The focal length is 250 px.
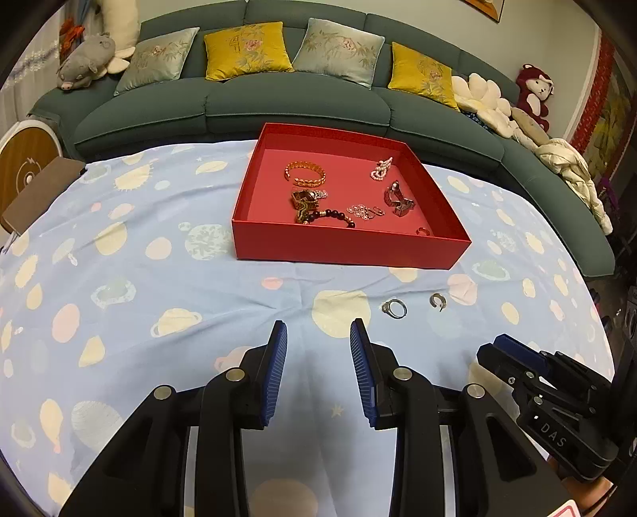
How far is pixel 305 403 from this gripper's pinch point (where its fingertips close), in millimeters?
71

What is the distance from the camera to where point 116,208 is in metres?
0.245

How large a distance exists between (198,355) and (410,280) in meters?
0.212

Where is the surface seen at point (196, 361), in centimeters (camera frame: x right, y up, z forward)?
(-9.4, -7.2, 16.3)

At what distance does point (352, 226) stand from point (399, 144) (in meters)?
0.214

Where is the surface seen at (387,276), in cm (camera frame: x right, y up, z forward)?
(6.8, -0.9, 24.4)

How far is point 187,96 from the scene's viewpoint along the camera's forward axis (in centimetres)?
66.5

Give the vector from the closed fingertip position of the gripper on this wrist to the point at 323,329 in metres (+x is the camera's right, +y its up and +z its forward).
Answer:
(0.003, -0.016, 0.069)

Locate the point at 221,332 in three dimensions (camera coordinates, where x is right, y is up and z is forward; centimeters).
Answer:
(-7.9, -5.2, 18.2)

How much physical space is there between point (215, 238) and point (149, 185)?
169 millimetres

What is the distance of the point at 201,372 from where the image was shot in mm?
159

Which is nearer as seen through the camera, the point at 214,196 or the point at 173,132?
the point at 214,196

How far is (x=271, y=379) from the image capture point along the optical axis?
0.273 ft

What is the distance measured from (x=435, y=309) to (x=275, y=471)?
0.672ft

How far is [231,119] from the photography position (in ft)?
2.393

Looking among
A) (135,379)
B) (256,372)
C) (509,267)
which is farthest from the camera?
(509,267)

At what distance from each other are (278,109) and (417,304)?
32.09 inches

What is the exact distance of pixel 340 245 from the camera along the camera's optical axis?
220 millimetres

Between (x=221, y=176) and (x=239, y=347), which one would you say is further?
(x=221, y=176)

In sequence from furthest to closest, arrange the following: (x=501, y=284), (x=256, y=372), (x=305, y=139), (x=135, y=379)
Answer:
(x=305, y=139), (x=501, y=284), (x=135, y=379), (x=256, y=372)

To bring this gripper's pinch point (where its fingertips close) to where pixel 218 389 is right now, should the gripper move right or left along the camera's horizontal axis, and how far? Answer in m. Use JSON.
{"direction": "left", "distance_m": 0.033}

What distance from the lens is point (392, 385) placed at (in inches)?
2.99

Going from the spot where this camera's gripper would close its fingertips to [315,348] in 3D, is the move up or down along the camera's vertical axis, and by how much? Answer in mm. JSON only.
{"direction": "down", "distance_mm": 29}

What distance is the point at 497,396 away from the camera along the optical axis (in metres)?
0.172

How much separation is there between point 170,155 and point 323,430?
1.424 ft

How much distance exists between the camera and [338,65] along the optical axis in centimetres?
90.4

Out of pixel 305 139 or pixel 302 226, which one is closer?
pixel 302 226
